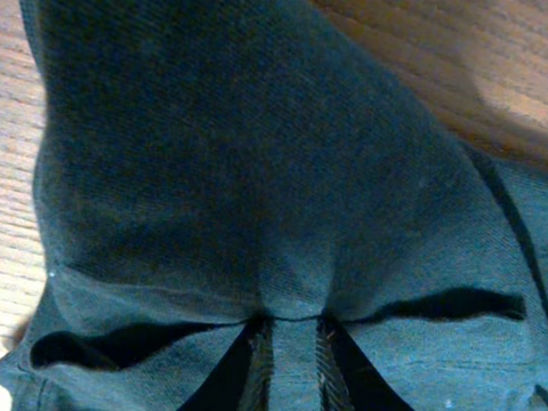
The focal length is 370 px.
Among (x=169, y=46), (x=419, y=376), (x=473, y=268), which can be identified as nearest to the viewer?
(x=169, y=46)

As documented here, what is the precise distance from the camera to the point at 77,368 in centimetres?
9.9

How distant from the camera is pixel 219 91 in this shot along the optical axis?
0.071 meters

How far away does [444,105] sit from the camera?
8.4 centimetres

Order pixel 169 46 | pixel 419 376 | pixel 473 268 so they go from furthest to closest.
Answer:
pixel 419 376
pixel 473 268
pixel 169 46

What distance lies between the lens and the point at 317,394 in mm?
119

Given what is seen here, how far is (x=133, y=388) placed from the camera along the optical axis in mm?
101

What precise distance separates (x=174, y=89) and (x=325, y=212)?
1.58 inches

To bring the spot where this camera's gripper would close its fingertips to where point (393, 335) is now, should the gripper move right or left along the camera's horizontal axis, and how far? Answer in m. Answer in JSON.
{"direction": "right", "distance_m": 0.028}

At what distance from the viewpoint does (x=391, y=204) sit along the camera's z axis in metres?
0.082

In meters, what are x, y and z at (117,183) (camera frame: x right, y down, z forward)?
(-0.032, -0.004, 0.076)

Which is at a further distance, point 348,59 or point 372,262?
point 372,262

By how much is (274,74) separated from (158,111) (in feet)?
0.077

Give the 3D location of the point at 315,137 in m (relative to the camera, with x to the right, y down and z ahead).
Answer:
(0.008, -0.014, 0.074)

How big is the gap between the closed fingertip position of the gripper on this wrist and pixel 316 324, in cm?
0.8

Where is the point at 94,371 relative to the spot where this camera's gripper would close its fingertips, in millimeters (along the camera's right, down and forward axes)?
(-51, 9, 3)

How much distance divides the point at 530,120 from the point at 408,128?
1.42 inches

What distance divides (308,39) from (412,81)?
2.9 centimetres

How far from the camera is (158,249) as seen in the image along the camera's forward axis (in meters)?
0.084

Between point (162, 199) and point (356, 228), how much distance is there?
0.043 meters

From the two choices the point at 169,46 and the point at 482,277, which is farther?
the point at 482,277

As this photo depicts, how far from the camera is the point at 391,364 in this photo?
0.349 ft

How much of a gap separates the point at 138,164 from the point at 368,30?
5.5 cm

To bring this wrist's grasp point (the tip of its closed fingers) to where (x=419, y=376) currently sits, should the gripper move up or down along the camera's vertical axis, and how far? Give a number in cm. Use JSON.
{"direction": "down", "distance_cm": 1.9}

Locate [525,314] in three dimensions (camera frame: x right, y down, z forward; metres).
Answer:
(0.067, 0.029, 0.094)

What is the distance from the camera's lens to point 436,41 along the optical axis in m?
0.077

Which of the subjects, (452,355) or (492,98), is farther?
(452,355)
